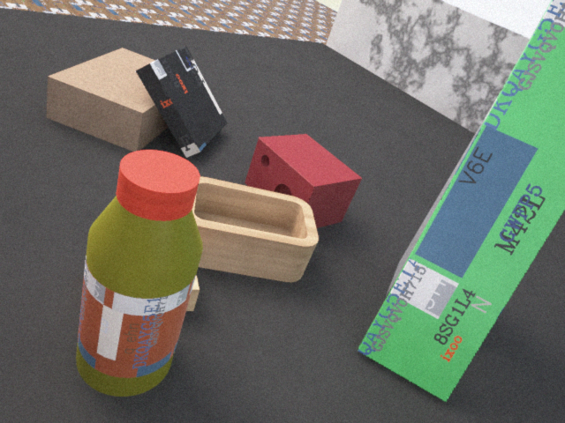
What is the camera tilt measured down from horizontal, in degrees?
32 degrees
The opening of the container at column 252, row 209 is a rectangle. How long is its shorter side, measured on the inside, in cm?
4.4 centimeters
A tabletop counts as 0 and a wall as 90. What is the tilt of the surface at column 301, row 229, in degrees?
89 degrees
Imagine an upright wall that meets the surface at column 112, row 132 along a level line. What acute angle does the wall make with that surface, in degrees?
0 degrees
